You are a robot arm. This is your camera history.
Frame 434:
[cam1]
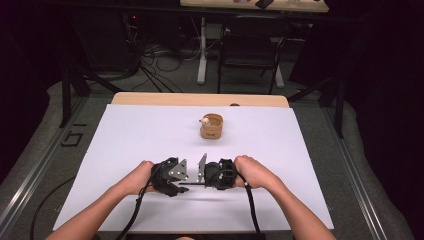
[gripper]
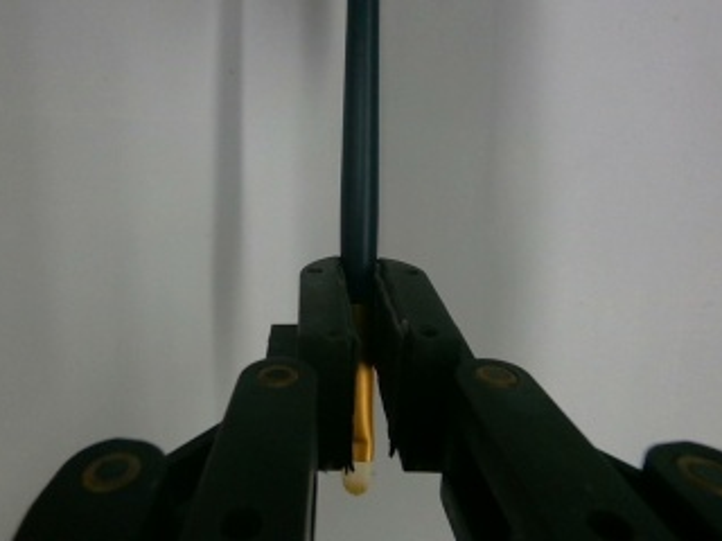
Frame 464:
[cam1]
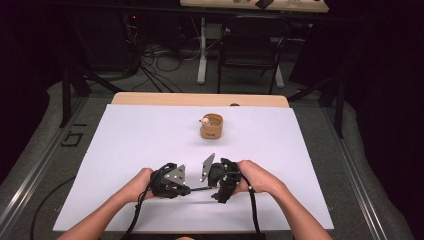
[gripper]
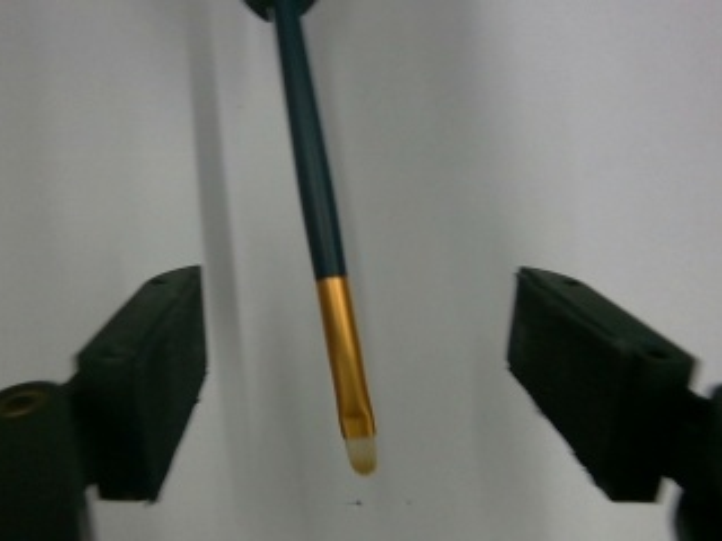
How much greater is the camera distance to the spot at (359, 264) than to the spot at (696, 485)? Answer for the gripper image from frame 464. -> 9.7 cm
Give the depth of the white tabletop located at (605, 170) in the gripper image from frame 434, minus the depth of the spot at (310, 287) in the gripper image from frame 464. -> 2.7 cm
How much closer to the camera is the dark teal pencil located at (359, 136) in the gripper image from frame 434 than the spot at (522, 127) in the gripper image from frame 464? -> 9.4 cm
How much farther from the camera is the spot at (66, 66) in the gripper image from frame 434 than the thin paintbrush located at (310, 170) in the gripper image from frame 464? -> 2.9 cm
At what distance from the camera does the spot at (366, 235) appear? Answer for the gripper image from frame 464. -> 16.4 cm
